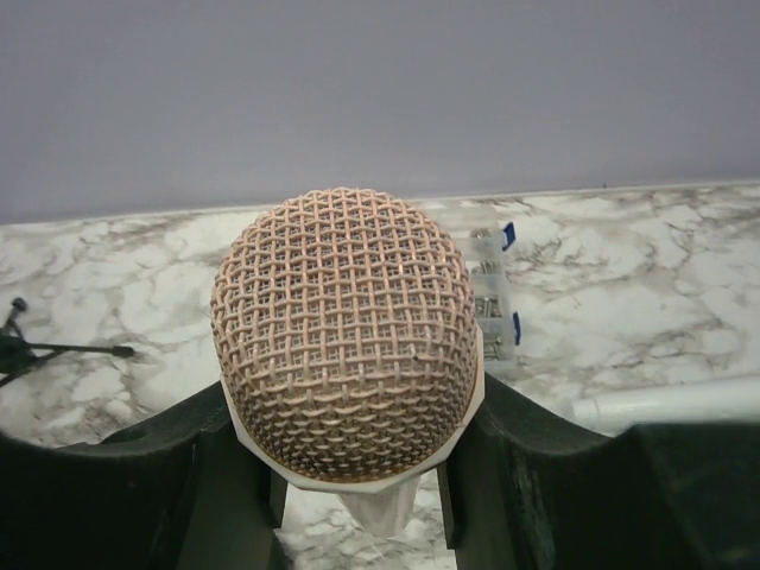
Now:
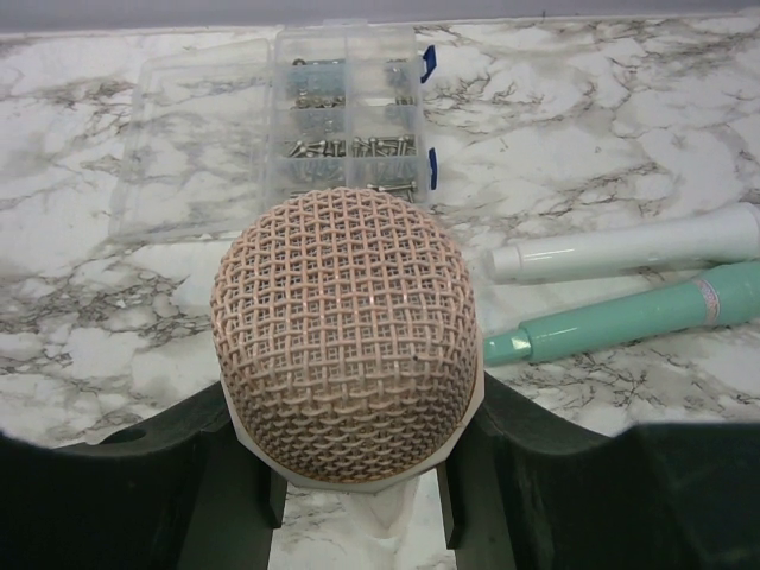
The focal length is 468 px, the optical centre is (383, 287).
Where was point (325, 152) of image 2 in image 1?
hidden
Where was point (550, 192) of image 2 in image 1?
[622, 346]
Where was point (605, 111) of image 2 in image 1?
[667, 271]
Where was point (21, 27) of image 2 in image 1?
[189, 207]
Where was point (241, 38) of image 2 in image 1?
hidden
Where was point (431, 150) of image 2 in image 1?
[515, 313]
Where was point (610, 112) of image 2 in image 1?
[672, 272]
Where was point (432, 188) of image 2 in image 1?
[517, 344]
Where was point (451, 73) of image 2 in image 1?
[527, 239]
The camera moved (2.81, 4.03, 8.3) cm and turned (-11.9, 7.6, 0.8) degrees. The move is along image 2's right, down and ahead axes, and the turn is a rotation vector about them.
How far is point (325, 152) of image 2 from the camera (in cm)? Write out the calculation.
In image 1: hidden, so can't triangulate
Depth by eye ≈ 42.2 cm
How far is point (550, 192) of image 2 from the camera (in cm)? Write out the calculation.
In image 1: (622, 346)
Lens distortion: small
With the camera's turn undone = (622, 346) rotated by (11.9, -7.6, -0.8) degrees = (548, 245)
Disparity in y = 245 - 192 = 53 px
Pixels from centre = 245 - 287 = -42 px
Depth = (focal length · move down - pixels from centre · move ahead) / disparity = (468 · 4.03 - (-42) · 8.3) / 53 = (1886.04 - (-348.6)) / 53 = 2234.64 / 53 = 42.2 cm
